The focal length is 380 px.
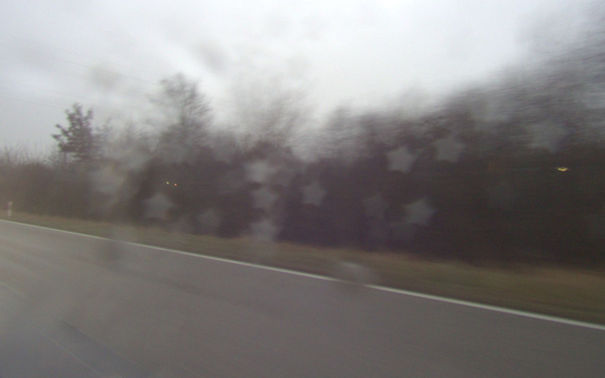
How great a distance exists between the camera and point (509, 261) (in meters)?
9.28

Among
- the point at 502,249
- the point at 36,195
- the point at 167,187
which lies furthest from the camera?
the point at 36,195

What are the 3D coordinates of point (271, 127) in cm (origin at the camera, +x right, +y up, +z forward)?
(-119, 226, 1424)

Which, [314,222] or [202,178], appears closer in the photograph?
[314,222]

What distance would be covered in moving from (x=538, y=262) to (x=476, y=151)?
9.11 feet

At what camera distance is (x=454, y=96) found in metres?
9.86

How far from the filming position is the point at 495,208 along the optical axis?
9031 millimetres

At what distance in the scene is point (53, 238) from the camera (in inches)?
487

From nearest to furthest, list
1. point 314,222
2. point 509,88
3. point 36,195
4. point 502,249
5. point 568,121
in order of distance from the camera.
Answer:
point 568,121, point 502,249, point 509,88, point 314,222, point 36,195

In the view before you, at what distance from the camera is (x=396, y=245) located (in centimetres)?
1055

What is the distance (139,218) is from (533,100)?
682 inches

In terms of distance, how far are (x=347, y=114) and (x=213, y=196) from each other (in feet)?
20.4

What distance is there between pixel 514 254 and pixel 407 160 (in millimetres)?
3639

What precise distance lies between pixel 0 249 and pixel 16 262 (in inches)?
102

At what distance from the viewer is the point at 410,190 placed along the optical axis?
1075cm

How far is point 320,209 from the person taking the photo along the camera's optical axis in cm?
1215

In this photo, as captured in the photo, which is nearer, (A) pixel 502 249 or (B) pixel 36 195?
(A) pixel 502 249

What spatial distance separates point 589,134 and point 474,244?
3425 millimetres

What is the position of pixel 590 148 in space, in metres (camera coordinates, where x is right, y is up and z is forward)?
(6.13, 0.85, 8.34)

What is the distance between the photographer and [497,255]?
8908mm

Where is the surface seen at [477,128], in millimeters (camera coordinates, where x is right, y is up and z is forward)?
(4159, 1407, 9222)

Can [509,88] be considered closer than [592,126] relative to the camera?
No

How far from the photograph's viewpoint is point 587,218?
27.7 ft
